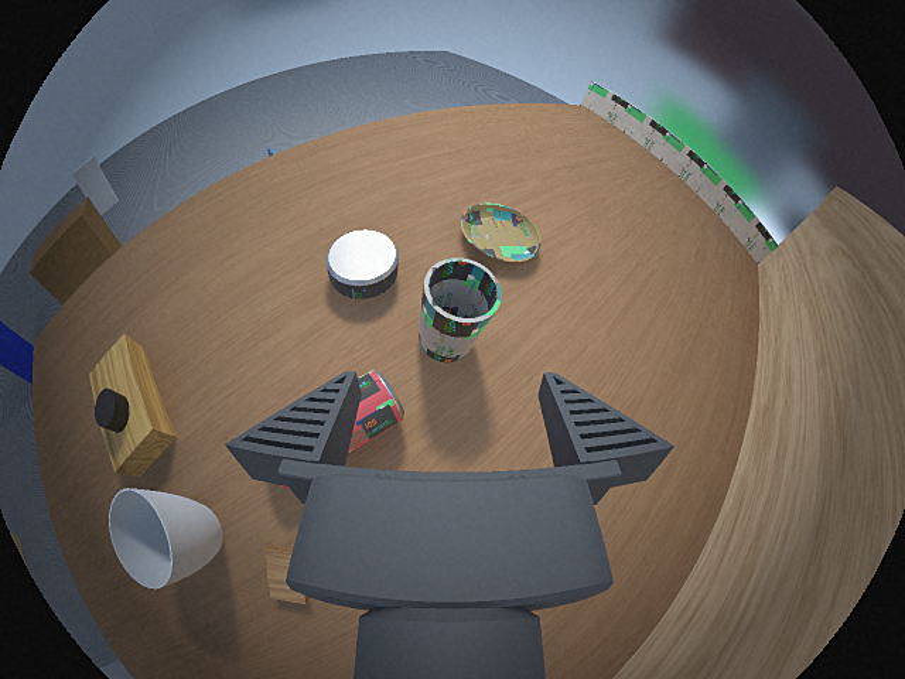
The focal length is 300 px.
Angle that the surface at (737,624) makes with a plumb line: 0 degrees
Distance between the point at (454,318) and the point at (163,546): 363 millimeters
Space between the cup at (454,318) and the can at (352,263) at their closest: 55 millimeters
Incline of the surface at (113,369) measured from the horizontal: 0 degrees
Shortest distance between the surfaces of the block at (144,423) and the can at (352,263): 257 millimeters
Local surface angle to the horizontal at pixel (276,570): 0 degrees
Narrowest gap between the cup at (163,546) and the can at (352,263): 274 millimeters
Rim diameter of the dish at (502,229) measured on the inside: 114 millimeters
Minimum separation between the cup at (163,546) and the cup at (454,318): 276 millimeters
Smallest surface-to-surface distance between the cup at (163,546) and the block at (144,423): 58 millimeters
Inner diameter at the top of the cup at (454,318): 59 millimeters
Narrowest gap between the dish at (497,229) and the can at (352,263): 97 millimeters
